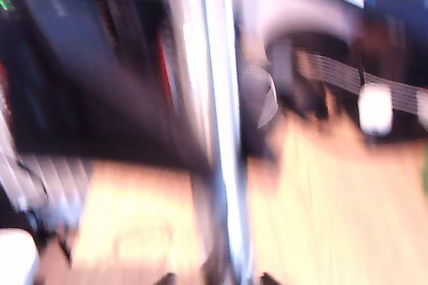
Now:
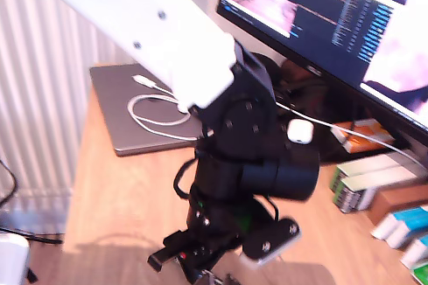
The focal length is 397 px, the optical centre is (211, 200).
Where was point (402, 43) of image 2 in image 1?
out of view
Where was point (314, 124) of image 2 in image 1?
[394, 97]
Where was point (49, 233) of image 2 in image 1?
hidden
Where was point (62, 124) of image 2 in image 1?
hidden
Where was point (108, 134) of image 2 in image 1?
hidden
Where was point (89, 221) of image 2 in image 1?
[109, 216]
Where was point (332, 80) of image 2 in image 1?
[420, 35]
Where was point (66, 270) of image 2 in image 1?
[75, 277]
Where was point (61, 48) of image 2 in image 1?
hidden
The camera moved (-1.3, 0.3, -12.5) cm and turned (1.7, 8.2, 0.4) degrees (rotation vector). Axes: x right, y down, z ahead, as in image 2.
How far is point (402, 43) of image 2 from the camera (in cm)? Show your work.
Match in image 1: out of view, so can't triangulate
Depth by eye ≈ 58.5 cm
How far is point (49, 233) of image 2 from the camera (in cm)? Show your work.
Match in image 1: hidden, so can't triangulate
Depth by eye ≈ 148.5 cm
